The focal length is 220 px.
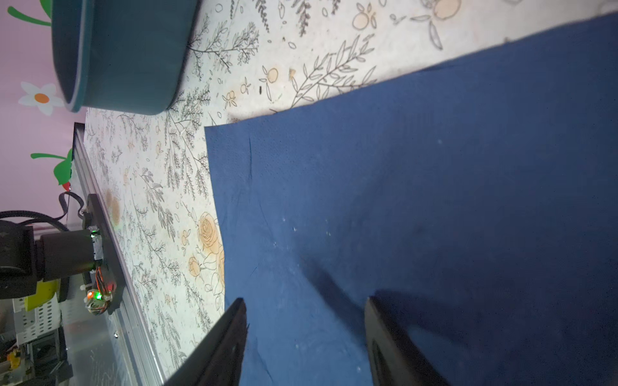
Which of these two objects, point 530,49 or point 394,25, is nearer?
point 530,49

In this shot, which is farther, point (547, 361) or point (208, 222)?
point (208, 222)

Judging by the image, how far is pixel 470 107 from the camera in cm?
7.2

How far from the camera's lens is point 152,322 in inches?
9.83

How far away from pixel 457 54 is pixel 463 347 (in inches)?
3.80

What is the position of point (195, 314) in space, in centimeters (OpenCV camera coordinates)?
(-9.7, 10.4, 19.1)

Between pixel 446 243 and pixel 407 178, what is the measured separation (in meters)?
0.025

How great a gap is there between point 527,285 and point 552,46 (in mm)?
65

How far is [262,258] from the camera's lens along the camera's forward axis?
0.134 meters

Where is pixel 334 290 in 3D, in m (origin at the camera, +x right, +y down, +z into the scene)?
(0.014, 0.046, 0.104)

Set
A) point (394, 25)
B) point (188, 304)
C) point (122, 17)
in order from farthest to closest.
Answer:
1. point (188, 304)
2. point (122, 17)
3. point (394, 25)

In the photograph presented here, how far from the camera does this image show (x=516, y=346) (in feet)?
0.220

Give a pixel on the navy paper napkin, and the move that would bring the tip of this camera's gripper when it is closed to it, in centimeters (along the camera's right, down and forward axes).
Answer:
(401,183), offset (3.9, -5.2, -0.9)

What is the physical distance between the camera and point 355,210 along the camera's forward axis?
0.097m

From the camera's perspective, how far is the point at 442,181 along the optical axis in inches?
3.05

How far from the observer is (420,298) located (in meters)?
0.082

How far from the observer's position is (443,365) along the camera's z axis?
0.079 metres

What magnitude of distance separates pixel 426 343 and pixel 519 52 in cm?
9.7
